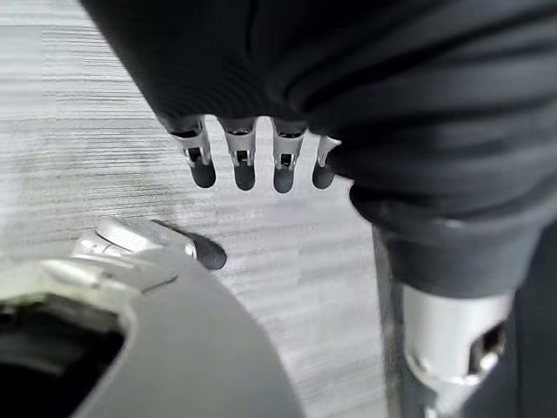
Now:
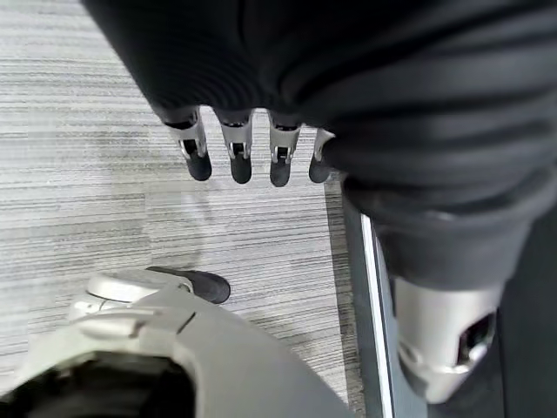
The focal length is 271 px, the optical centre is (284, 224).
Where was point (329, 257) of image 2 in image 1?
hidden
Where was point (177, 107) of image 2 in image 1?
on the gripper
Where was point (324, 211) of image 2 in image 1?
hidden
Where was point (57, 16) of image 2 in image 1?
out of view
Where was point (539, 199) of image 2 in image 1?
moved
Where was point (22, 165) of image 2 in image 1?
[72, 37]
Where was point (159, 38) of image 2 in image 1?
on the gripper
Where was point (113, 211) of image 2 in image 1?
hidden
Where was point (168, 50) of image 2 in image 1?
on the gripper
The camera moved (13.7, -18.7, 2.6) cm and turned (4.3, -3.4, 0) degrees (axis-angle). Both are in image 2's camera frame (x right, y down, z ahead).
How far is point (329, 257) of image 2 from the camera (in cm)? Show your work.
In image 1: hidden, so can't triangulate
Depth by eye ≈ 65.0 cm
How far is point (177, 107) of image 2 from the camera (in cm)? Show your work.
In image 1: it moves with the camera, so can't triangulate
Depth by eye ≈ 10.3 cm
